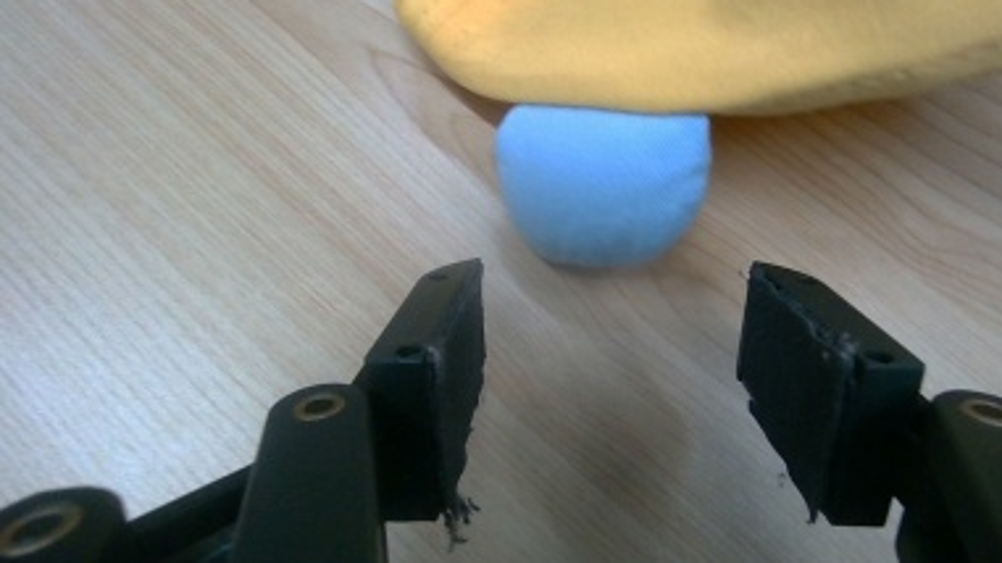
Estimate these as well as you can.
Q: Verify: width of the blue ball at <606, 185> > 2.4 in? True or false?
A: False
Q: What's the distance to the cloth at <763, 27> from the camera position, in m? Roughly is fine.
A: About 0.10 m from the camera.
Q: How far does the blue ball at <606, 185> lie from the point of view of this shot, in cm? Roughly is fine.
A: 11 cm or so.
